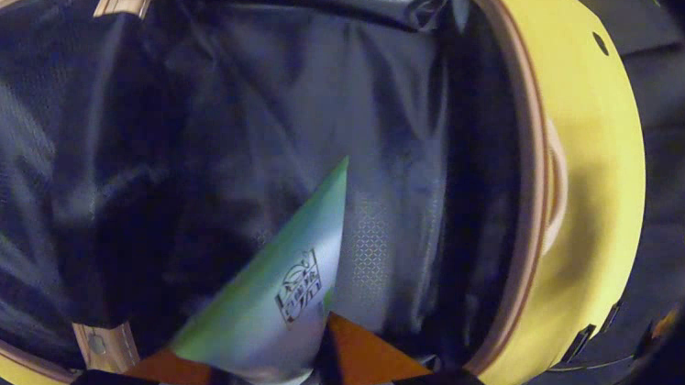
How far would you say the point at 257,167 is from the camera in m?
0.159

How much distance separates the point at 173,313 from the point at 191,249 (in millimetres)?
47

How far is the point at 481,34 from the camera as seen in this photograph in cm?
14.0

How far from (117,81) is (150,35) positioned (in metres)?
0.041

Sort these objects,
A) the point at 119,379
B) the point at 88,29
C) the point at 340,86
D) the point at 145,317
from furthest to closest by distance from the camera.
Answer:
the point at 340,86
the point at 145,317
the point at 88,29
the point at 119,379

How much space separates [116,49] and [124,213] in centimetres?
9.1

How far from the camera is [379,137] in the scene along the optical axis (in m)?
0.175

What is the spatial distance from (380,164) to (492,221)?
0.262ft

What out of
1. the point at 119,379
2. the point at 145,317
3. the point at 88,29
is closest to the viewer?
the point at 119,379

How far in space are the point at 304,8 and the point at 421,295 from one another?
0.227 meters

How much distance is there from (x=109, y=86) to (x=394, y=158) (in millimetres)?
161

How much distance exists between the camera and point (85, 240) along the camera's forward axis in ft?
0.287

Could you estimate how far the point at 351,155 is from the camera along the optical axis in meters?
0.172

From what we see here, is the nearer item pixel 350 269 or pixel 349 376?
pixel 349 376

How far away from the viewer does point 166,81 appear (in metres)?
0.135

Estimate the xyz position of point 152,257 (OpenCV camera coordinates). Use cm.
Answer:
(-10.1, 4.2, 13.2)

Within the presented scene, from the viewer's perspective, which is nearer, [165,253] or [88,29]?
[88,29]

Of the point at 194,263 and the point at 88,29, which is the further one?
the point at 194,263

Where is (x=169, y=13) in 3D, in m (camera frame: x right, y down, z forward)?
(-0.094, -0.120, 0.118)

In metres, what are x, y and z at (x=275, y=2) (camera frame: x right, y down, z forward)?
(-0.034, -0.135, 0.144)

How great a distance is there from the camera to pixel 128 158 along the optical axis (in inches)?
4.39

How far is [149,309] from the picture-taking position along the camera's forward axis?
0.123 metres

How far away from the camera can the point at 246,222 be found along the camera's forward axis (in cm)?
15.7
